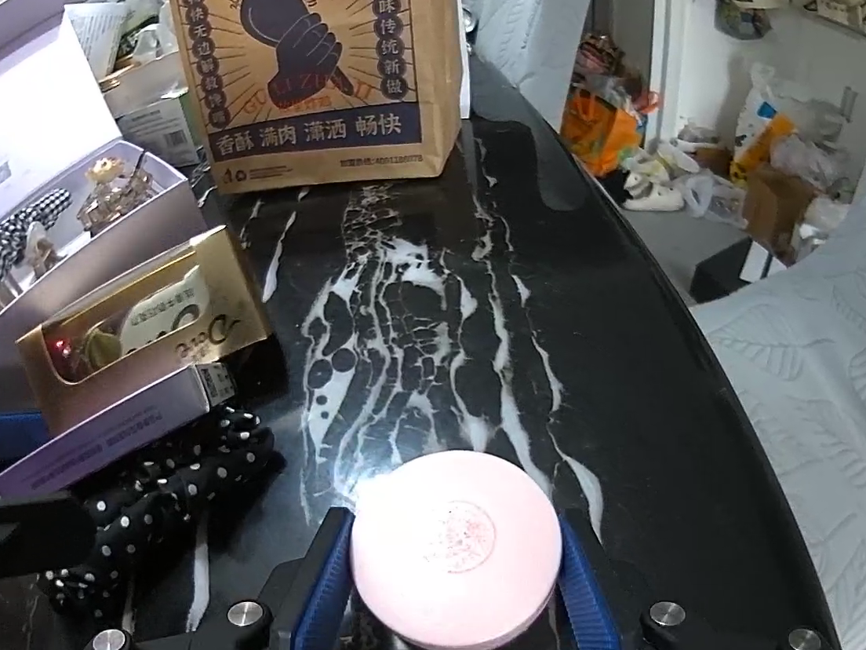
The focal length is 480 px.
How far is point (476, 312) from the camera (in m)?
0.188
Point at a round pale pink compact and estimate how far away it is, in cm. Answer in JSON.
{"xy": [456, 551], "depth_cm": 10.4}
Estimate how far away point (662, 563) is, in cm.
12.0
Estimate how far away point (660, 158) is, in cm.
162.6
